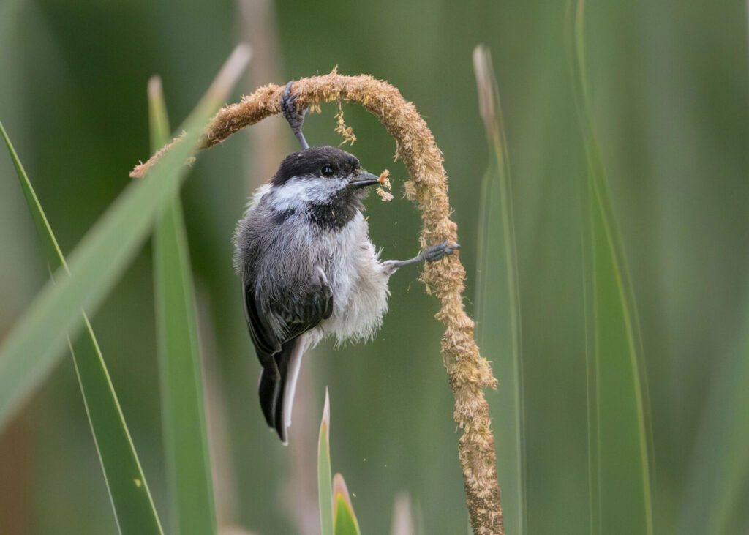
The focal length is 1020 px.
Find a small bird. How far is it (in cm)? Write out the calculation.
Position in the image: (309, 264)
Edge pixels: (284, 441), (290, 82)
Size in pixels = sqrt((290 - 284)^2 + (441 - 82)^2) = 359 px
True size ≈ 14.3 cm
Depth = focal length * true size / size in pixels = 1020 * 14.3 / 359 = 40.6 cm
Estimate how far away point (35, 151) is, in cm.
52.4
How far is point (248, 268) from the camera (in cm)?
40.1
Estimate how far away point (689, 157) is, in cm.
50.5
